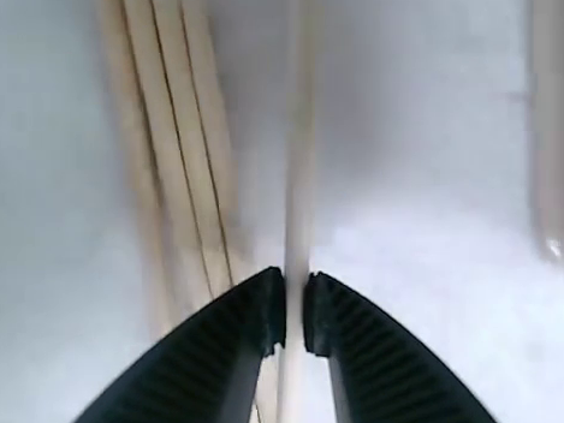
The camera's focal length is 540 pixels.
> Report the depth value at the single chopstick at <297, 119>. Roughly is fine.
16 centimetres
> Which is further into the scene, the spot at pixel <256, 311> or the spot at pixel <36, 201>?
the spot at pixel <36, 201>
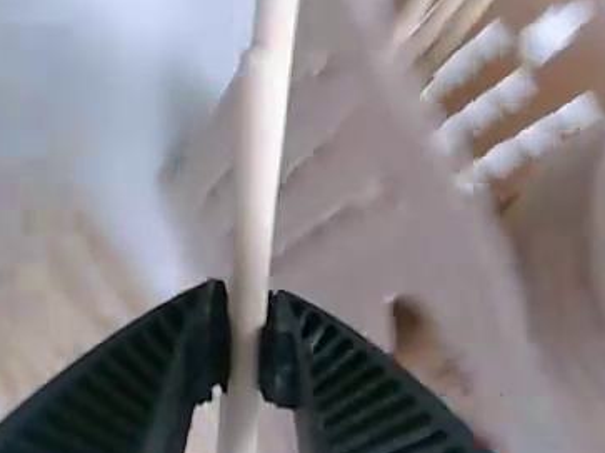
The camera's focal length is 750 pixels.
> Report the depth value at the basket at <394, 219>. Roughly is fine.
19 centimetres
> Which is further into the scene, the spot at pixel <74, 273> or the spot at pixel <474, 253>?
the spot at pixel <74, 273>
